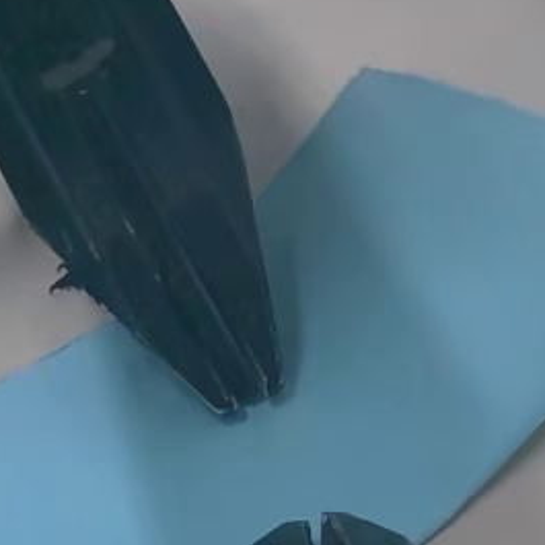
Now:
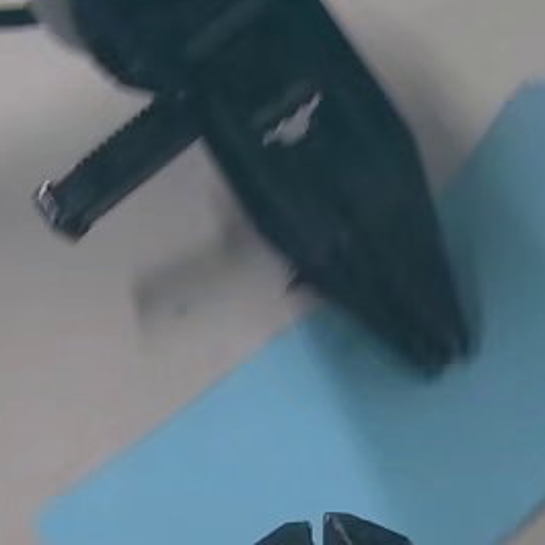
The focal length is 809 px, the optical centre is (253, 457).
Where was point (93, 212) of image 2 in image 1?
moved
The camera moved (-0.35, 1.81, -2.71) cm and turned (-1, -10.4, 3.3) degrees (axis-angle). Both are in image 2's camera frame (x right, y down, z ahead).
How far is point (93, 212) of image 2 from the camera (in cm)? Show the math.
Same point in image 1: it moved, so can't triangulate
Estimated depth ≈ 17.8 cm
